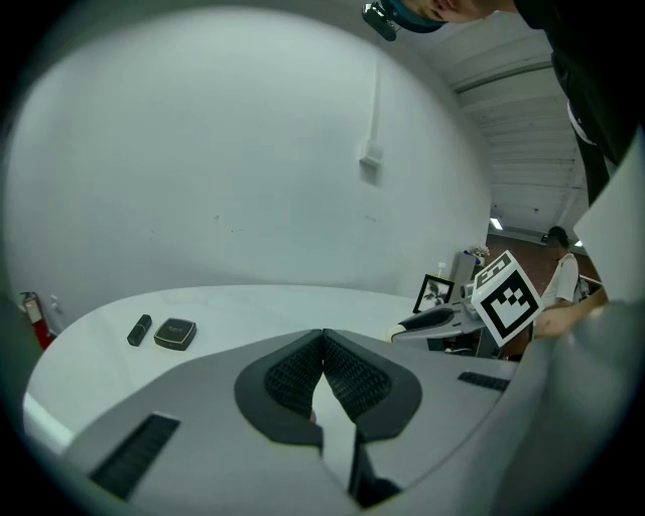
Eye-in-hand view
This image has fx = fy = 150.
Is point (434,209) further away from the camera than point (386,132)?

Yes.

Which is nearer in depth, point (311,233) or point (189,315)?

Point (189,315).

At what distance from the camera does point (328,114) appear?

Roughly 483 mm.

